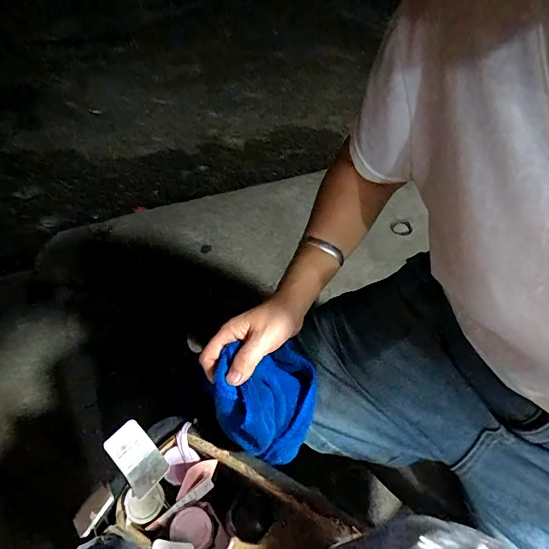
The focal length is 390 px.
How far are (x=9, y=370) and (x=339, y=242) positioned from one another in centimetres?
106.3

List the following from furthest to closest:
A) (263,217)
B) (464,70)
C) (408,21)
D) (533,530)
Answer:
(263,217) → (533,530) → (408,21) → (464,70)

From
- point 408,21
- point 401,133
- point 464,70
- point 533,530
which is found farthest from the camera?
point 533,530

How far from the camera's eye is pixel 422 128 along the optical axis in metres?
0.28

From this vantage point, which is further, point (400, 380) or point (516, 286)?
point (400, 380)

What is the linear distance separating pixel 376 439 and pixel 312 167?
1773 millimetres

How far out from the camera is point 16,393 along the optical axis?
3.220 feet

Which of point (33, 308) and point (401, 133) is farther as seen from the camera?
point (33, 308)

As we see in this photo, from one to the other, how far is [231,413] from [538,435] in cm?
28.4

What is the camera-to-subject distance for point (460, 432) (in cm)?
40.8

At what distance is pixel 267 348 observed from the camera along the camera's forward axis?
38.8cm

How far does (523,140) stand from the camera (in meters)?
0.22

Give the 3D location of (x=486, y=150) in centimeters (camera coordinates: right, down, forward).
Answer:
(12.9, -7.6, 23.6)

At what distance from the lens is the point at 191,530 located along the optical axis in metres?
0.38

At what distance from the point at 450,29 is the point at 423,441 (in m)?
0.39

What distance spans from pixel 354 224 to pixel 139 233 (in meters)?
0.98

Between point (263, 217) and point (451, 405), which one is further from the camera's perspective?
point (263, 217)

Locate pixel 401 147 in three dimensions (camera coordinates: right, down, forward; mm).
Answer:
(104, -104, 317)

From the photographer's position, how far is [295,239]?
4.748 feet

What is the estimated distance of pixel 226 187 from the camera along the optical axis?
6.031 ft

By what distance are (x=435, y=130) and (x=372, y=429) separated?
330 mm

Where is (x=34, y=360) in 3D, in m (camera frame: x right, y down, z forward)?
(-0.678, 0.244, 1.095)

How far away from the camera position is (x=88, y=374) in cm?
110.5
